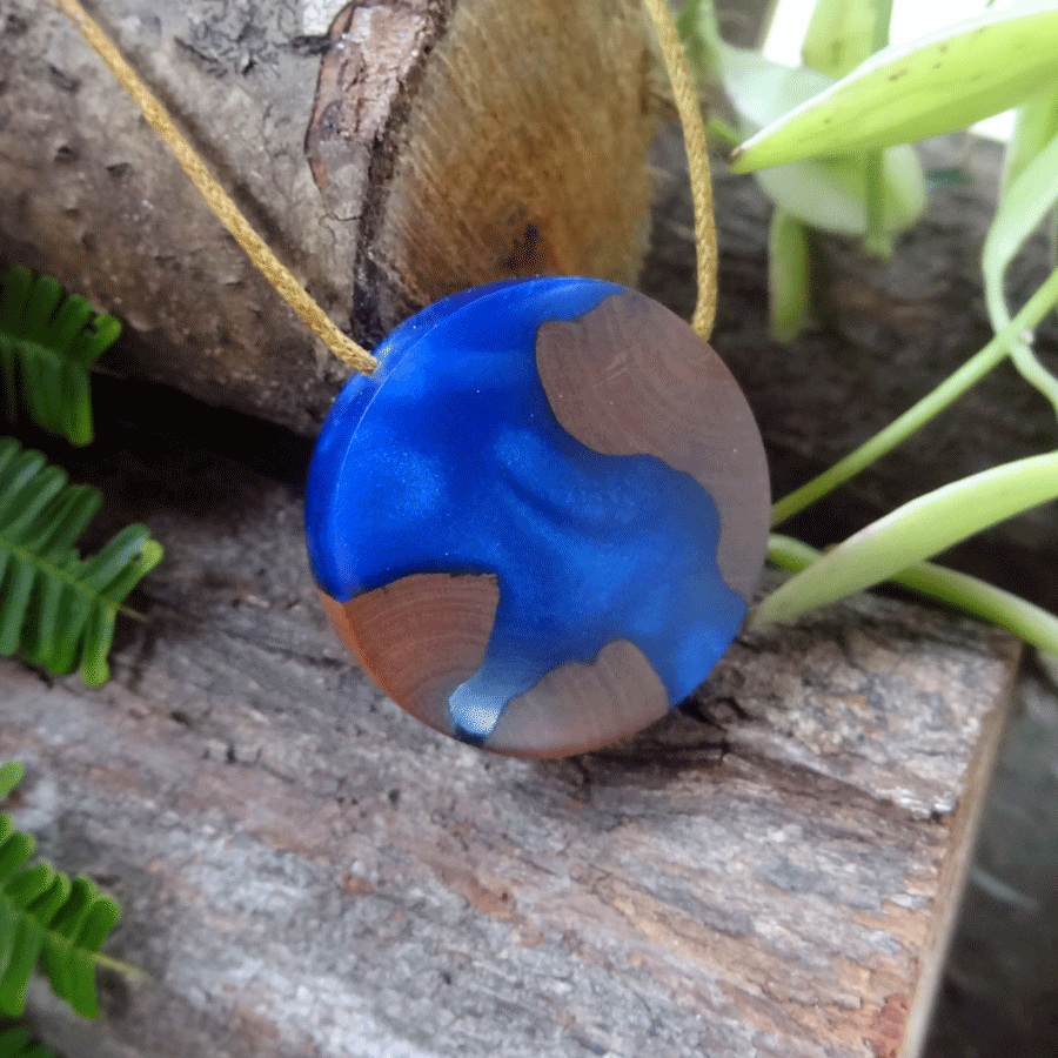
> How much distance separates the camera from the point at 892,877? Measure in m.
roughly 0.109 metres
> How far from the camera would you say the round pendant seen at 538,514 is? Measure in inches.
roughly 4.2 inches
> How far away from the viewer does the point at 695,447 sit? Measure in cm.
roughly 11.3 centimetres
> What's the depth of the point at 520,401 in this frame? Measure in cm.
roughly 10.5 centimetres
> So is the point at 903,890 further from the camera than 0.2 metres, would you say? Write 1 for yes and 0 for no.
0
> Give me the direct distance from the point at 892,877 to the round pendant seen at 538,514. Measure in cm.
roughly 4.2 centimetres
